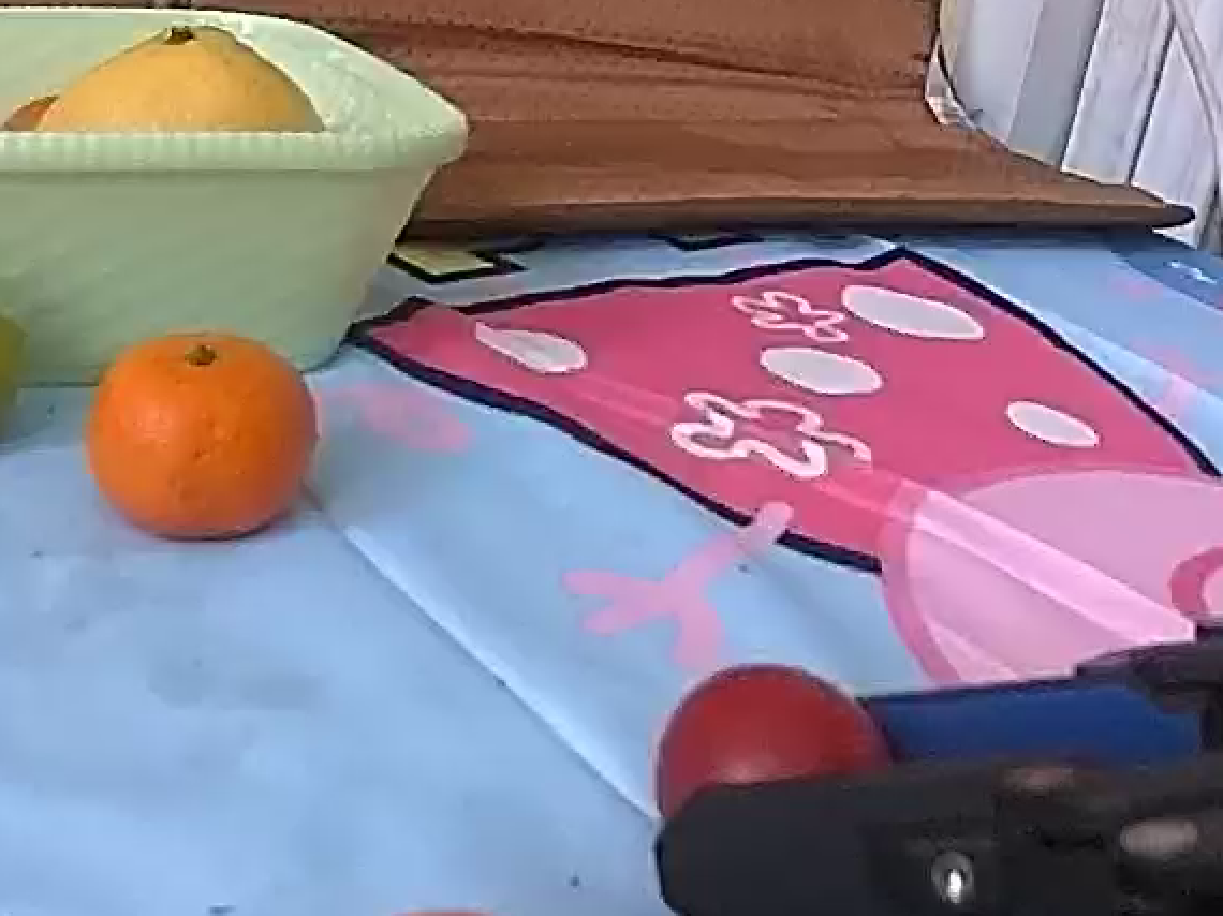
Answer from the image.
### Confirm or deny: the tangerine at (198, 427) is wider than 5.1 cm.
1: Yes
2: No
2

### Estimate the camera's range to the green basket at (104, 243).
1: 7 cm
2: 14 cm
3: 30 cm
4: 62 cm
3

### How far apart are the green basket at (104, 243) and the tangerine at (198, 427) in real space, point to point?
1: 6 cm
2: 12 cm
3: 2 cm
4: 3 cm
1

